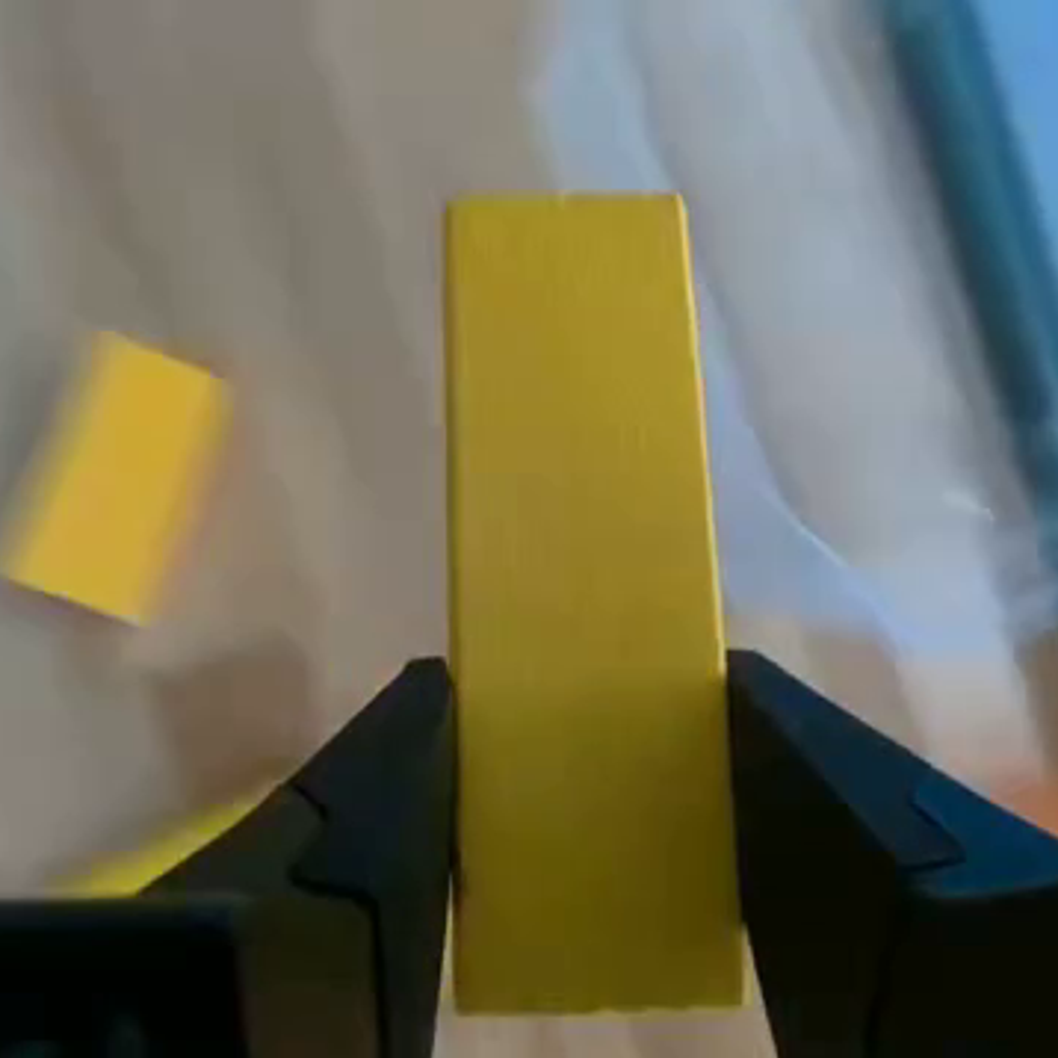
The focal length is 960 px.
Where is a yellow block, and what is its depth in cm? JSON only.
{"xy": [598, 888], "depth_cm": 9.1}
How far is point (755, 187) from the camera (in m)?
0.295
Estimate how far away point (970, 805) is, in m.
0.070
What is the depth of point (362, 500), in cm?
24.9
